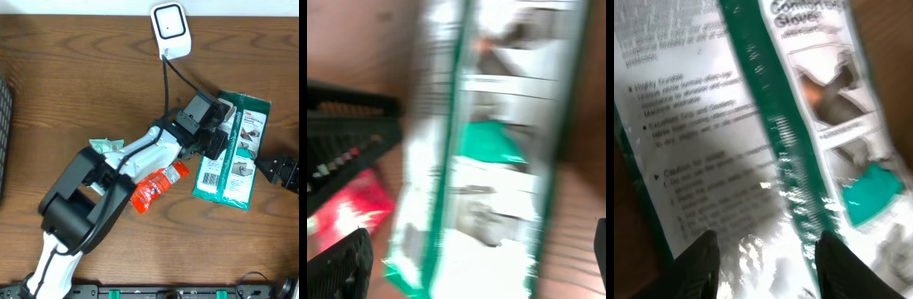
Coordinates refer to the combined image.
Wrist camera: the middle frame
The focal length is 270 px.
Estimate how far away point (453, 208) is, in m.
0.17
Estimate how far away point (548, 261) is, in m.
0.13
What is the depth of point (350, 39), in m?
0.36
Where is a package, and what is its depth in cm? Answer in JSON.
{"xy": [488, 149], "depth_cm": 14.4}
